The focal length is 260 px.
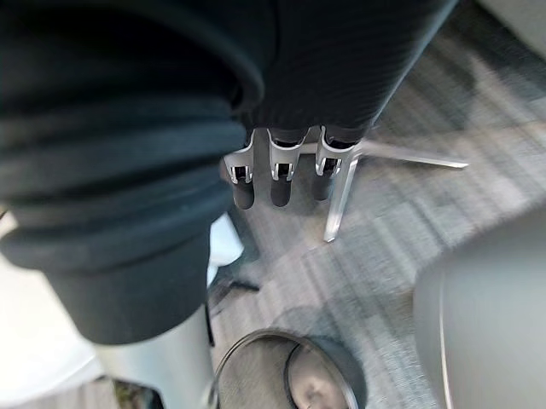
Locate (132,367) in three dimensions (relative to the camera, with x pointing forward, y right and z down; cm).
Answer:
(6.2, -3.2, 3.7)

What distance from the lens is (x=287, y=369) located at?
1.806 ft

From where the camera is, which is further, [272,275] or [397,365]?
[272,275]

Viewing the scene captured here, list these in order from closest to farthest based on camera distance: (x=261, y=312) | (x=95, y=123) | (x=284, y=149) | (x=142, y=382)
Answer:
(x=95, y=123) < (x=142, y=382) < (x=284, y=149) < (x=261, y=312)

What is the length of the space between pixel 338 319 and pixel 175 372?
23.18 inches

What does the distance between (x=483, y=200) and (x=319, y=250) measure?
1.152 feet

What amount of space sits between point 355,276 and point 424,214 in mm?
202

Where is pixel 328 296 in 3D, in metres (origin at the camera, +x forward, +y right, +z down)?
(0.613, 0.152, 0.194)

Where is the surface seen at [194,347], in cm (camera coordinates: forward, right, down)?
(6.8, -1.9, 3.5)

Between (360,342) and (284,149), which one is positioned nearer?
(284,149)

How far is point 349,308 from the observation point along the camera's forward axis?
58.2 centimetres

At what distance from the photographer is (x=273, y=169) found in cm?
15.2

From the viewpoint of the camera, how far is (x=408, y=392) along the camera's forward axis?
0.489 m

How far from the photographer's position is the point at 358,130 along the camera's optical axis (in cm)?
11.0

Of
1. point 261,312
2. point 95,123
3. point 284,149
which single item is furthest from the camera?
point 261,312

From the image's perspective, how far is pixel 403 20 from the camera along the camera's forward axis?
0.056 metres

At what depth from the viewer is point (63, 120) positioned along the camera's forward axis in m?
0.040

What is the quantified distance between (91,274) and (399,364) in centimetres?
61.6

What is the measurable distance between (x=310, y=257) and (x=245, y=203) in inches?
20.47

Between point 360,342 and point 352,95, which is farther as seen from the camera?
point 360,342

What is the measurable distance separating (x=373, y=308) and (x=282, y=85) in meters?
0.589

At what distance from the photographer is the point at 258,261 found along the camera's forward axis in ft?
2.425

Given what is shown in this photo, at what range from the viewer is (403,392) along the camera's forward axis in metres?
0.493
